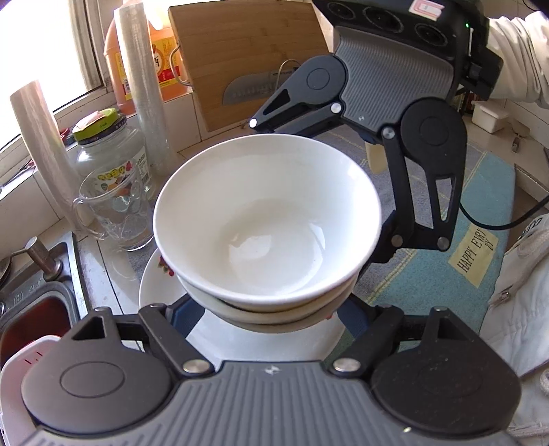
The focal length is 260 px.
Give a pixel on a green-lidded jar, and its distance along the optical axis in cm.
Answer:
[113, 151], 29.1 cm

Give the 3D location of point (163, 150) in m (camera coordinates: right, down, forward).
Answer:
(-0.180, -0.134, 0.386)

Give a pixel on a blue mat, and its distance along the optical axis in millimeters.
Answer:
(463, 240), 275 millimeters

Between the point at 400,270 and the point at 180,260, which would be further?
the point at 400,270

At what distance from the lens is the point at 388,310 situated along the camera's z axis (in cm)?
9.3

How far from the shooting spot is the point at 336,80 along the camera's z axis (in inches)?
5.81

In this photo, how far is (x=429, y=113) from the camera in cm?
11.6

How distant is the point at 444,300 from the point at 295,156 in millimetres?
219

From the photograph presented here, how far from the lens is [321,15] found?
0.525 metres

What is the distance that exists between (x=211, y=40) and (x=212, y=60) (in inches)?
1.61

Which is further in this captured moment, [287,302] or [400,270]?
[400,270]

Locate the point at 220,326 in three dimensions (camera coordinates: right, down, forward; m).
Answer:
(-0.047, 0.087, 0.219)

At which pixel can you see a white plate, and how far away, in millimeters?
(158, 292), 210 millimeters

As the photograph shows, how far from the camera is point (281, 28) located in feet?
1.349

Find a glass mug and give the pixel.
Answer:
[117, 209]

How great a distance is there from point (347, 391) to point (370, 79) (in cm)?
16.5

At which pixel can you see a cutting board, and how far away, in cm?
(247,51), 38.7 cm

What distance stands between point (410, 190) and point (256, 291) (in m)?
0.103

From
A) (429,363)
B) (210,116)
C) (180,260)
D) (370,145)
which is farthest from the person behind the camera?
(210,116)

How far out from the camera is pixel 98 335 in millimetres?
75

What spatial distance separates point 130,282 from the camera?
26.1cm

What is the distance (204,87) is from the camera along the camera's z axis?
1.197 feet
